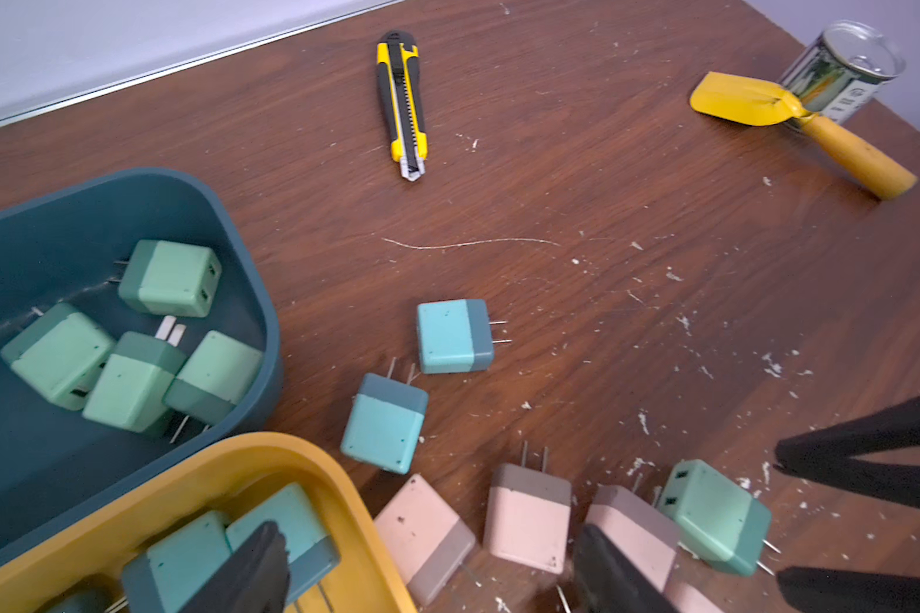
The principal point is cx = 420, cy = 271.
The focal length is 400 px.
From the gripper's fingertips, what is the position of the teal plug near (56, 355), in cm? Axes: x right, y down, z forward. (-20.5, -2.5, 12.5)
